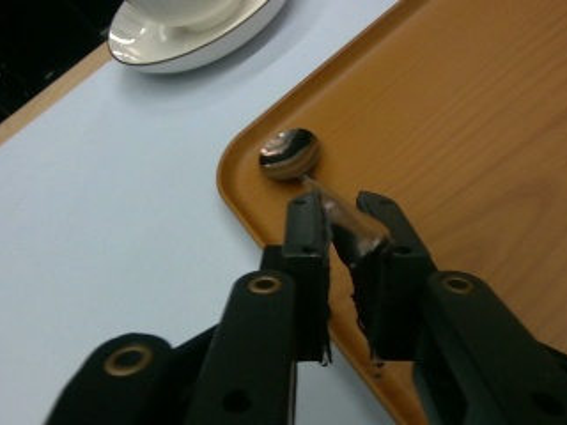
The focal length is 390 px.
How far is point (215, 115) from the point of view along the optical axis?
28.0 cm

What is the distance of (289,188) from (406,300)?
0.142 meters

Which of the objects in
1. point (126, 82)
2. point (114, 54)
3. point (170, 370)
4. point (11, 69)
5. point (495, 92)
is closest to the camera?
point (170, 370)

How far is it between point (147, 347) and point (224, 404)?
19 millimetres

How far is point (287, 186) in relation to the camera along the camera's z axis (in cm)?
21.7

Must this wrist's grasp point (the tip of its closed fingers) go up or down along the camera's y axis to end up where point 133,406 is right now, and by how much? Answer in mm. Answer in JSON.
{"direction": "down", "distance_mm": 18}

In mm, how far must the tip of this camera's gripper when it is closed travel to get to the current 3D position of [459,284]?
45

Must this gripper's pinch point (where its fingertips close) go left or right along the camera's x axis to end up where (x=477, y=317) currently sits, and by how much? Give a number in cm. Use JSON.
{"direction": "right", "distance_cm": 1.7}

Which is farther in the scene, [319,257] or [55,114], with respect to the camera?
[55,114]

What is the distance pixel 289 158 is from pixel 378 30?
0.358 ft

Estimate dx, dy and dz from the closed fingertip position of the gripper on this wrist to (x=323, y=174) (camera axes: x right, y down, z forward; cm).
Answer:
(0.7, -2.9, 9.9)

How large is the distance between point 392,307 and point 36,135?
39.9cm

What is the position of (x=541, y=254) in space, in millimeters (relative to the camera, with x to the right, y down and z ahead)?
(103, 17, 148)

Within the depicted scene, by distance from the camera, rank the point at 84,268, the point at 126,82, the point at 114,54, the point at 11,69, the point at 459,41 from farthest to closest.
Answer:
1. the point at 11,69
2. the point at 126,82
3. the point at 114,54
4. the point at 84,268
5. the point at 459,41

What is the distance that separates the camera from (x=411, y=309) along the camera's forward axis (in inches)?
3.15

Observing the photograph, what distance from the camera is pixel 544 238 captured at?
15.0 cm

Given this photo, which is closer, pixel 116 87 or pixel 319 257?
pixel 319 257

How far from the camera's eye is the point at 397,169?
194 millimetres

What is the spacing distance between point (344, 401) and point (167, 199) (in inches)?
6.58

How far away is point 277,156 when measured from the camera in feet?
0.686

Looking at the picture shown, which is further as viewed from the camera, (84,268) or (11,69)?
(11,69)

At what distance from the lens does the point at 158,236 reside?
24.2 cm

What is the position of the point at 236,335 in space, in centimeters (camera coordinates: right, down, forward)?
(-0.7, 1.9, 6.1)

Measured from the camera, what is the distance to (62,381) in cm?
21.6

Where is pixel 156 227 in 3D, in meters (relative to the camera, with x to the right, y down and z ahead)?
(-0.080, 0.010, 0.247)

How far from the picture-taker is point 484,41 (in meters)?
0.213
